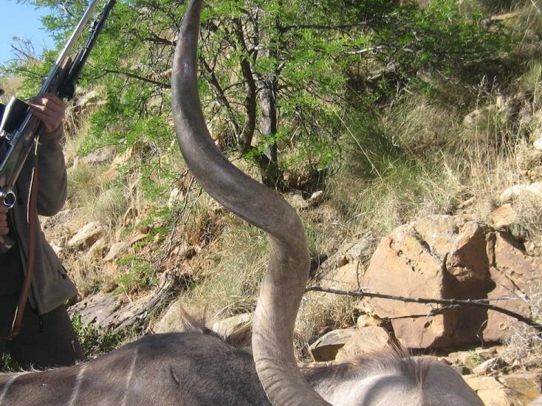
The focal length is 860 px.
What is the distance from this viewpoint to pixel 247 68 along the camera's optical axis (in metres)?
9.12

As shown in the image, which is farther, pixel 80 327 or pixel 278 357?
pixel 80 327

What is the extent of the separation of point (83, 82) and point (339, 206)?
112 inches

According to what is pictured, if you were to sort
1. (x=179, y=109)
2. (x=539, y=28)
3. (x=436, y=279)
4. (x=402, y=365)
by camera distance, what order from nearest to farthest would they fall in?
(x=179, y=109) → (x=402, y=365) → (x=436, y=279) → (x=539, y=28)

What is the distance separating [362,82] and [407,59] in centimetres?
74

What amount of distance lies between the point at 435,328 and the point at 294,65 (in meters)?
3.25

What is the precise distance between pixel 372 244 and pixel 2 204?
3.98 m

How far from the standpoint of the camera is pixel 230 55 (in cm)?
904

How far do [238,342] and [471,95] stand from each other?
238 inches

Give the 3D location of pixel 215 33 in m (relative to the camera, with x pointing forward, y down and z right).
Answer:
(8.88, -1.70, -0.55)

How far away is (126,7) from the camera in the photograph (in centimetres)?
842

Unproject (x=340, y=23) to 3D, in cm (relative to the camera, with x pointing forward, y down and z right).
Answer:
(938, -190, 74)

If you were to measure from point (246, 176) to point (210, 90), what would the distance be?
6480 mm

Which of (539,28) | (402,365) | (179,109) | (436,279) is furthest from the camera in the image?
(539,28)

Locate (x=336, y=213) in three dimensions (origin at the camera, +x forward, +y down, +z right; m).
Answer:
(8.83, 0.11, 0.67)

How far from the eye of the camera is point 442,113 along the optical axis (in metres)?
9.29

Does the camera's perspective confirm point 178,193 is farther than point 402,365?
Yes

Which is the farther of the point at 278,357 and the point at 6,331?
the point at 6,331

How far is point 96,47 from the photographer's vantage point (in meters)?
8.39

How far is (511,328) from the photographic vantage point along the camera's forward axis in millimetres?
6122

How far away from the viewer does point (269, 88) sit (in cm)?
920

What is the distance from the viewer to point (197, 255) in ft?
31.0

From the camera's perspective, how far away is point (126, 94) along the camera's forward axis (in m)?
8.93
